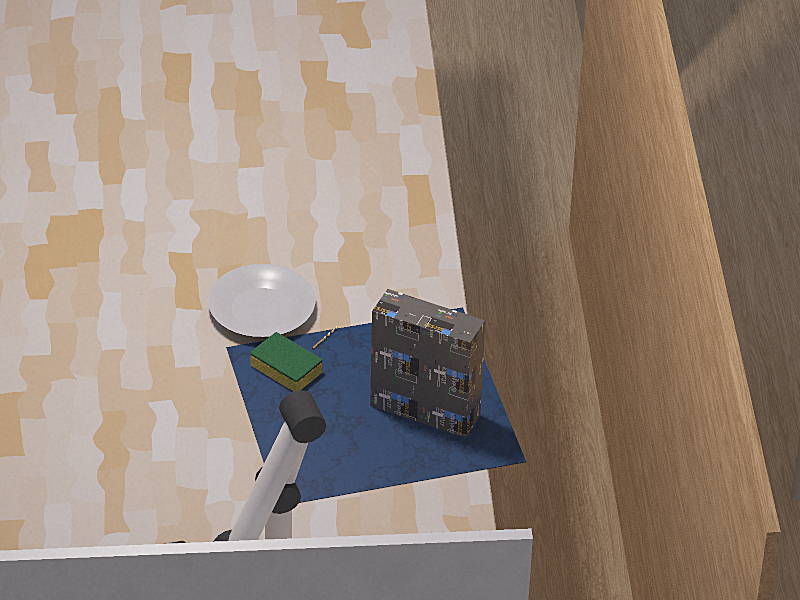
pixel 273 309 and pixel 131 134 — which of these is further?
pixel 131 134

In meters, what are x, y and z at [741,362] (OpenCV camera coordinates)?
(0.524, 0.096, 4.783)

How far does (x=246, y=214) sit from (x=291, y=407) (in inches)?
36.11

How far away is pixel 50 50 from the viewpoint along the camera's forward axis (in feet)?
19.028

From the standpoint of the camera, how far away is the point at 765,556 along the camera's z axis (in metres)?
4.558

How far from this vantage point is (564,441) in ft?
20.507

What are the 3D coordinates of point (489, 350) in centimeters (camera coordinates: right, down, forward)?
(18.5, 10.4, 644.0)

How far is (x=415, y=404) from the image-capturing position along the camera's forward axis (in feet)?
16.653

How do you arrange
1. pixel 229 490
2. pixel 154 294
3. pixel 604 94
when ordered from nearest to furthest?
pixel 229 490 < pixel 154 294 < pixel 604 94

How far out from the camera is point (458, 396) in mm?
5020

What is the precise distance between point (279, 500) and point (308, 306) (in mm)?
652

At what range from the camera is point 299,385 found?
5136mm

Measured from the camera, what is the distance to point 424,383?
5.035 m

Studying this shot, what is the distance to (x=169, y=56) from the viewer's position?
5.794m

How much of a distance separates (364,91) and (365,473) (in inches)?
38.44

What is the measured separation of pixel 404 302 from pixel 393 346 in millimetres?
75

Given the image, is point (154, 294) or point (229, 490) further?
point (154, 294)
